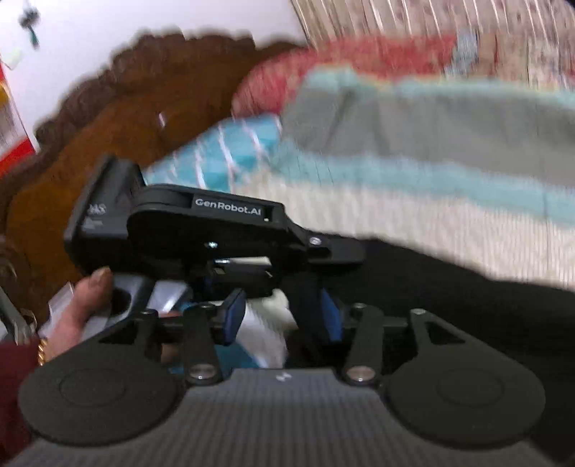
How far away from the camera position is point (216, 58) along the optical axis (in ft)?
2.533

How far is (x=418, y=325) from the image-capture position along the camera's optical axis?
0.076 m

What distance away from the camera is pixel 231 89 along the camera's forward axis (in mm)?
832

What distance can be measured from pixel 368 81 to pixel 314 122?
183mm

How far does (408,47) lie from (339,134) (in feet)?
1.552

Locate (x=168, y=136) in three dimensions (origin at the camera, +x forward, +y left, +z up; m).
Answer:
(0.740, 0.363, 0.294)

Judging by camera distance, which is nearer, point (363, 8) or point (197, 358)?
point (197, 358)

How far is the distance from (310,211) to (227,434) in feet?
1.385

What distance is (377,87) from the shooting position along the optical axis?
0.552 meters

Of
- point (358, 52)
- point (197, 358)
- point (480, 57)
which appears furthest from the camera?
point (358, 52)

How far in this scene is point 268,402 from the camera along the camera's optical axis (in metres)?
0.047

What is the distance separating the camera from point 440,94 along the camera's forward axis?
0.427m

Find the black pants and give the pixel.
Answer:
(449,287)

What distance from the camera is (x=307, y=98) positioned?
0.625 m

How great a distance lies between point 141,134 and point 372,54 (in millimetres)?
763

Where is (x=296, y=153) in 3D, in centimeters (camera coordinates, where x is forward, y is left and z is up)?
(58.6, -2.5, 17.4)

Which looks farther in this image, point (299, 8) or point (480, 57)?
point (299, 8)

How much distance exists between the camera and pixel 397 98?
505 millimetres
